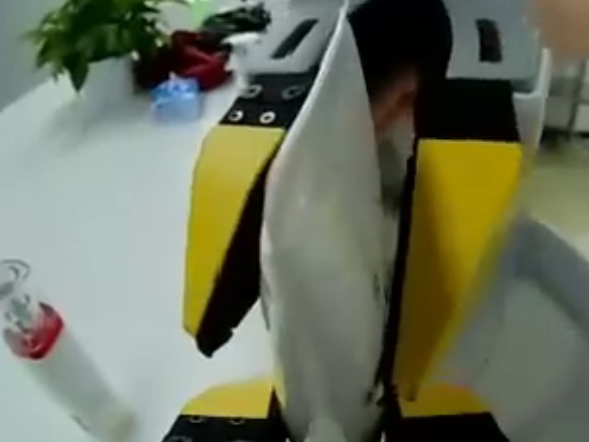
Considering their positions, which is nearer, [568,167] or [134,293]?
[134,293]

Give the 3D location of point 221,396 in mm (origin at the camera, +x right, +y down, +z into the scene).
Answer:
(-19, 44, 97)

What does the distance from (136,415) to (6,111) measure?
1237mm

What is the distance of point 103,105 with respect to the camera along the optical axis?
88.0cm

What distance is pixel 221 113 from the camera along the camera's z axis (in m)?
0.806

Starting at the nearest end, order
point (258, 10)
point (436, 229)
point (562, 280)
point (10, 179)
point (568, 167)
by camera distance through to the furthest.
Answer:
point (436, 229) < point (562, 280) < point (10, 179) < point (258, 10) < point (568, 167)

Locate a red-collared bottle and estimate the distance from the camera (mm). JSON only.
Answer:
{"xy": [49, 355], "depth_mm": 210}

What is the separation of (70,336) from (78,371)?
0.025 metres

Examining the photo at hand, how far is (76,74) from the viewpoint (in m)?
0.772

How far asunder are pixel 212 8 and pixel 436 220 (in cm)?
160.3

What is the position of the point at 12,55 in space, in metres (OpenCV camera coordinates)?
(-1.857, -1.040, 2.046)

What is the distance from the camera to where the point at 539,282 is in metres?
0.221

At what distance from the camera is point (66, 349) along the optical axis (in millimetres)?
224

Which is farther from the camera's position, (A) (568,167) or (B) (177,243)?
(A) (568,167)

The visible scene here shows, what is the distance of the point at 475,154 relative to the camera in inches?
3.10

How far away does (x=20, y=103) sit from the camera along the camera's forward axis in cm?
111.4

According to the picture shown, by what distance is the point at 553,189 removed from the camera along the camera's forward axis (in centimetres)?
179.5

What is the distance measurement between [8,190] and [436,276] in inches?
31.13
